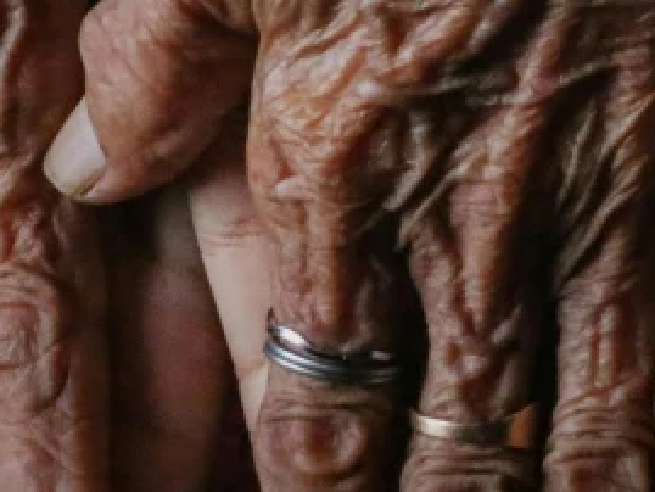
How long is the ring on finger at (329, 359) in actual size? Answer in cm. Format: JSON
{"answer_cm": 1.8}

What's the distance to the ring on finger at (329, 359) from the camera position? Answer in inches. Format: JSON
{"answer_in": 8.7}

